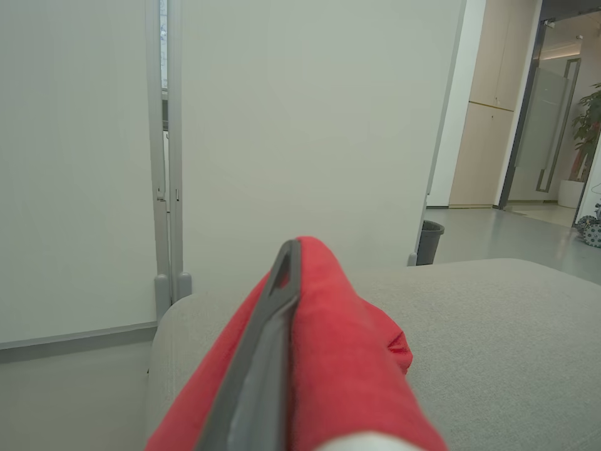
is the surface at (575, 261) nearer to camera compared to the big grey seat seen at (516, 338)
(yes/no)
no
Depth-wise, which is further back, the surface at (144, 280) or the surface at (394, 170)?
surface at (394, 170)
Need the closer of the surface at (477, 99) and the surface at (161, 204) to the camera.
surface at (161, 204)
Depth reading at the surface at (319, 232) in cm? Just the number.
113.5
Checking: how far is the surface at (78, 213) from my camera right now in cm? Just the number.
79.4
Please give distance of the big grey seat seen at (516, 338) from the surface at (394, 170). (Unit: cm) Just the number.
79.3
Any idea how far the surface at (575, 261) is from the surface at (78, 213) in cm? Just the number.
314.4
